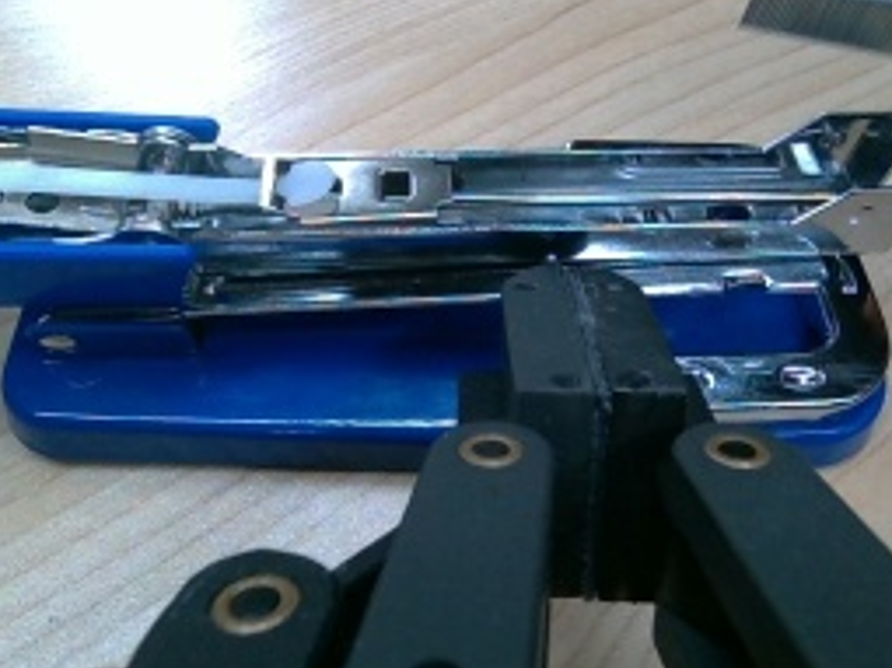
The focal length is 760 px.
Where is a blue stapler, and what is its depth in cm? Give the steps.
Location: (257, 295)
Edges: (336, 467), (340, 156)
Apparent size = sqrt((340 - 336)^2 + (467 - 156)^2) = 311 px
Actual size ≈ 4.4 cm
Distance = focal length * actual size / apparent size = 760 * 4.4 / 311 = 10.8 cm
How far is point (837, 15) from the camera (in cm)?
10.2
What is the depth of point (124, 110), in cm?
15.1
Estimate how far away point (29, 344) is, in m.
0.107
